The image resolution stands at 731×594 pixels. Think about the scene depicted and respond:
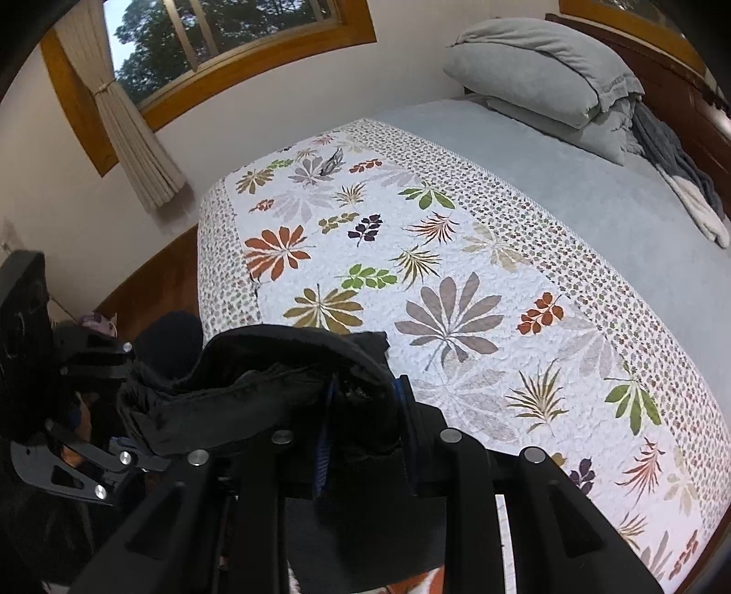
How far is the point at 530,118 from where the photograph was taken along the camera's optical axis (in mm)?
740

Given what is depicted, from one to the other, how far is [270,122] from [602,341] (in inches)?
66.00

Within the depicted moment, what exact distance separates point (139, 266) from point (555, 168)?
218.6 centimetres

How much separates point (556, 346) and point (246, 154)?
164.0 centimetres

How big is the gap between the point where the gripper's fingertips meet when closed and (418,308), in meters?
0.348

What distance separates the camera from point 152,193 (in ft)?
3.354

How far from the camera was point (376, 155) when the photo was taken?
30.12 inches

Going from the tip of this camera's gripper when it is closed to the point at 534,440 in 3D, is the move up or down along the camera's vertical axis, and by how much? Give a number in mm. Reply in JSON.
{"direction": "down", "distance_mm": 134}

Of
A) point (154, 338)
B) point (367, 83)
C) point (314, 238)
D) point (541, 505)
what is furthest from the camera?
point (367, 83)

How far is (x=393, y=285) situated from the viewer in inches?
19.52

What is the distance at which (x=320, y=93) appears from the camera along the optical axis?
4.015ft

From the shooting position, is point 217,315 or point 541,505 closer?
point 541,505

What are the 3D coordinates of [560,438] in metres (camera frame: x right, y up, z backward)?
(0.261, -0.172, -0.278)

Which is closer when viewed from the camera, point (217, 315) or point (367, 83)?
point (217, 315)

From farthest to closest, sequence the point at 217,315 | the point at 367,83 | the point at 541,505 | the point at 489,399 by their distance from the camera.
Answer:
the point at 367,83
the point at 217,315
the point at 489,399
the point at 541,505

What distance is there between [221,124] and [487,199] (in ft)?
4.500

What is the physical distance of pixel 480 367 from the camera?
14.95 inches

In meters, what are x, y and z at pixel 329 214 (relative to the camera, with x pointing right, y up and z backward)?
(-0.086, 0.228, -0.636)

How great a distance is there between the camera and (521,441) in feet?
0.966

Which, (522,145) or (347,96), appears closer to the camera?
(522,145)

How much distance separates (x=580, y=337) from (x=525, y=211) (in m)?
0.332

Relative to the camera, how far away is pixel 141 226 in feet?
4.041

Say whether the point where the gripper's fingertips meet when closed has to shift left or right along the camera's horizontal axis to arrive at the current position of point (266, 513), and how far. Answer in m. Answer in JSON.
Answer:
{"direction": "left", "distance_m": 0.024}

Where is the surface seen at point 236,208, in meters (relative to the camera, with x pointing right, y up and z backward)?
(-0.380, 0.300, -0.726)

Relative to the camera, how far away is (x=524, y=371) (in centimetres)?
35.5

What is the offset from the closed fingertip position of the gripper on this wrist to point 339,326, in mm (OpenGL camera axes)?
(-44, 9, -332)

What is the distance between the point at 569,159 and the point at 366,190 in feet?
2.230
